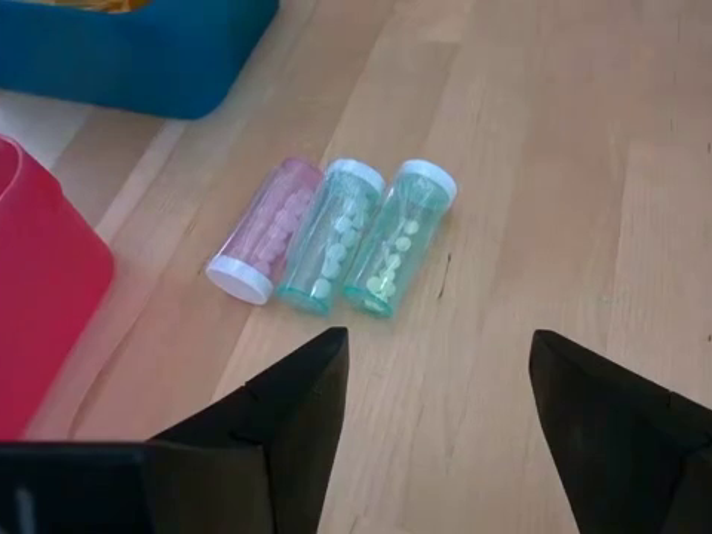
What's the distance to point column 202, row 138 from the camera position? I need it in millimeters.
The depth is 264mm.
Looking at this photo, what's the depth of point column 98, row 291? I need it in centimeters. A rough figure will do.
Its depth is about 22cm.
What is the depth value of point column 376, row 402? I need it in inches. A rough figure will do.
7in from the camera.
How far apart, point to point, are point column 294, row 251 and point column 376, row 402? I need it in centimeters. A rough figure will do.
I get 7cm.
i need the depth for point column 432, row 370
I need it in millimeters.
184mm, roughly.
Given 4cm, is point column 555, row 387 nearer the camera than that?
No.
